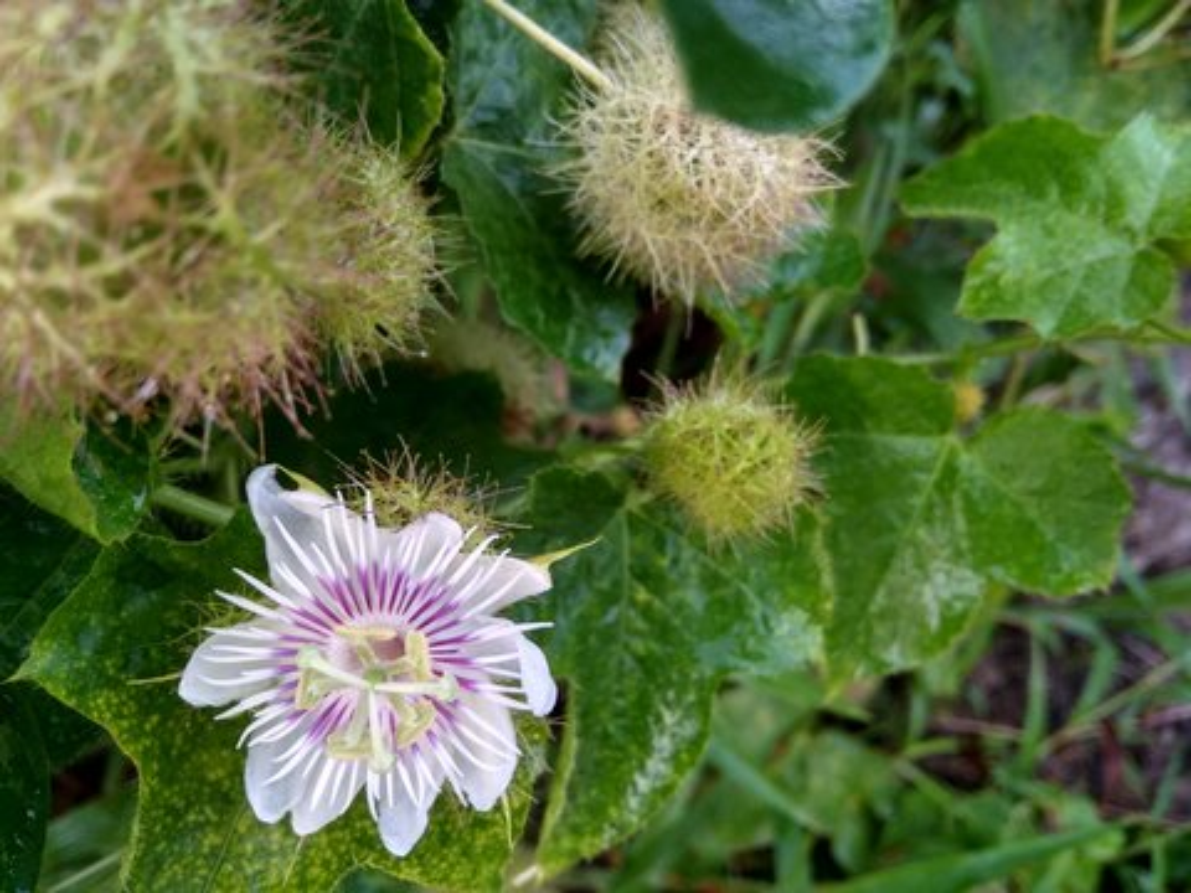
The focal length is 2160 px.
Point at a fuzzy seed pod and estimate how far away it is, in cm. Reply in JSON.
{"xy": [375, 261], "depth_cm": 23.1}
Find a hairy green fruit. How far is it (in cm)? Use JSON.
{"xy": [730, 457], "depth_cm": 25.9}
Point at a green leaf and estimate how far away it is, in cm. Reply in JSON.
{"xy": [656, 653], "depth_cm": 27.6}
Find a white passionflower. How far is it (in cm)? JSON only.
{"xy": [373, 666], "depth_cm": 23.1}
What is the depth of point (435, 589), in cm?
23.2
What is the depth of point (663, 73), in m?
0.258
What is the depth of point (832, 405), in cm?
29.5
